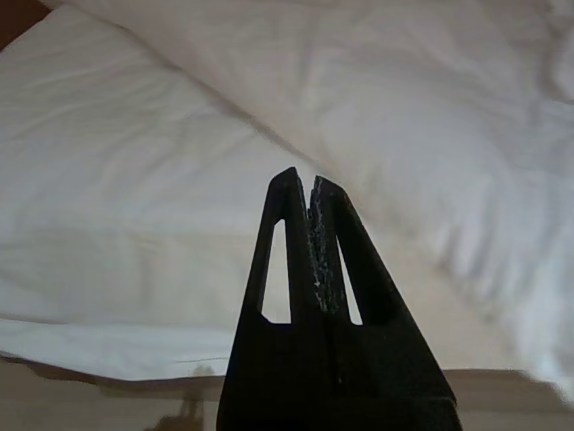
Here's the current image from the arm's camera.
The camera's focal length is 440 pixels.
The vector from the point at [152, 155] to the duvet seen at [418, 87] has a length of 30 cm.
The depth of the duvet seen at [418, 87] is 45 cm.
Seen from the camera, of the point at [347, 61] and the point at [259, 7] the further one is the point at [259, 7].
